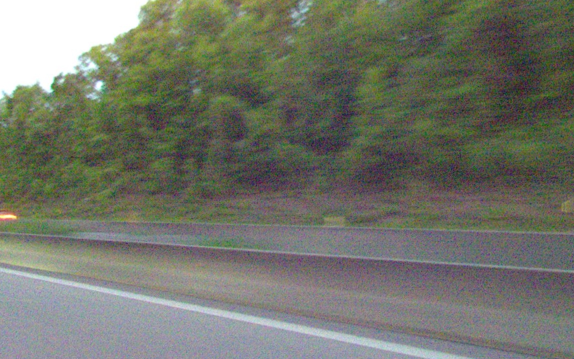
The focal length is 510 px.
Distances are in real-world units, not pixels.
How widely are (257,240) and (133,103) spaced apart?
5100 centimetres

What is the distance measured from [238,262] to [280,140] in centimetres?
3949

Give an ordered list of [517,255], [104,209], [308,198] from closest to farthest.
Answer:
[517,255] < [308,198] < [104,209]

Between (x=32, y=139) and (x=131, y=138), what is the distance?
57.9 ft

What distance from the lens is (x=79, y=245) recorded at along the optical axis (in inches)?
464

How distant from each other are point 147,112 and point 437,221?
43.3 metres

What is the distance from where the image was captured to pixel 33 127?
80375 millimetres

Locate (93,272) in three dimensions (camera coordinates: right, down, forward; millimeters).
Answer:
(-4119, 1921, 10936)

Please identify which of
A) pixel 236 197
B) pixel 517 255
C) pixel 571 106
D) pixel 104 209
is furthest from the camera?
pixel 104 209

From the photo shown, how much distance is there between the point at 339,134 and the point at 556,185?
18.8 meters

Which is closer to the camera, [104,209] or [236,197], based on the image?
[236,197]

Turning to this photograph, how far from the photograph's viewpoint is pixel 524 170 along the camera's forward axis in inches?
1207

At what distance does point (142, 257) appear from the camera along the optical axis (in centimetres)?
1003

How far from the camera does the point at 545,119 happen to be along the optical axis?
33.4 meters

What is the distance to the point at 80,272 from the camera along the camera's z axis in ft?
36.9

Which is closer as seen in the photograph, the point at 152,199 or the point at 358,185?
the point at 358,185

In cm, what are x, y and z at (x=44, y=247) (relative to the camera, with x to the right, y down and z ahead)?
(-615, 167, 1304)

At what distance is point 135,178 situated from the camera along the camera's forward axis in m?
64.5

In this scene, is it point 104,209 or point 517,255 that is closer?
point 517,255

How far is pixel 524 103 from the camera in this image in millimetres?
36075

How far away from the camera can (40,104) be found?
80.8m

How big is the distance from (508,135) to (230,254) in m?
34.2

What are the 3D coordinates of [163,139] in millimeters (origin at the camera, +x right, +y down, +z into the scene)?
(-14812, -4658, 62144)
